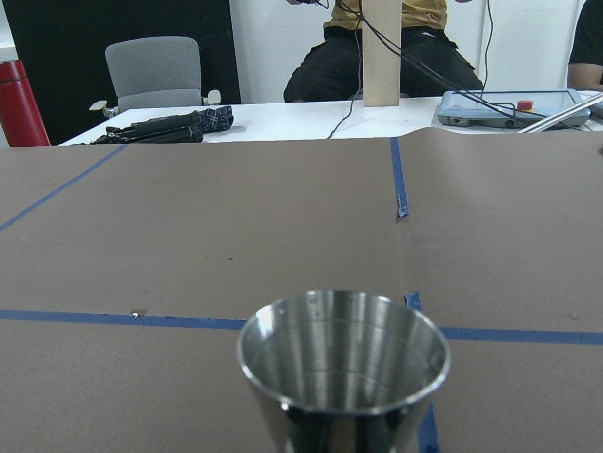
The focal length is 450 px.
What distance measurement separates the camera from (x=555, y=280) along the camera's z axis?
1.049 ft

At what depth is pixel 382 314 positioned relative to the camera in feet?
0.659

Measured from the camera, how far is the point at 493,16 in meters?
2.213

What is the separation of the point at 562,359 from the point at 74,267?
0.367 meters

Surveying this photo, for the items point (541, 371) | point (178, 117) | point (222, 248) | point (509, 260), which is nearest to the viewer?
point (541, 371)

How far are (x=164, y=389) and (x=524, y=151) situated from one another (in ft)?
1.587

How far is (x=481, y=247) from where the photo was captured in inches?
14.40

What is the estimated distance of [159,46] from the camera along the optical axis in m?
2.172

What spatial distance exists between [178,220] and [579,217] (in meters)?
0.369

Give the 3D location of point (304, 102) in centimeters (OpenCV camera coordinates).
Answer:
(1.0, -35.5, 130.6)

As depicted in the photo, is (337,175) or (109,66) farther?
(109,66)

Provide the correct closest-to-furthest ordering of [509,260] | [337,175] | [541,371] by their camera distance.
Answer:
[541,371] → [509,260] → [337,175]

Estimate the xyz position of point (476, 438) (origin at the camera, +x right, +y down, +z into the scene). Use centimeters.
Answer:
(8.3, 10.1, 21.5)

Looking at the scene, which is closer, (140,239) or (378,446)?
(378,446)

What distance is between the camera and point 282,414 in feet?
0.515

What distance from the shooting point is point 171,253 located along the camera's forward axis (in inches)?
15.55

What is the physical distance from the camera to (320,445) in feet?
0.506

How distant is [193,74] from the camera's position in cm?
224.3

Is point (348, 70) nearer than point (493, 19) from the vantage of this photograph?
Yes

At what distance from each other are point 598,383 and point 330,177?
340 millimetres

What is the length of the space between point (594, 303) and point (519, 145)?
1.048 ft

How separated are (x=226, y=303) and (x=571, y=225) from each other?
0.295m

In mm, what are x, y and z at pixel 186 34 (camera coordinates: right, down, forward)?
(-558, -934, 2211)
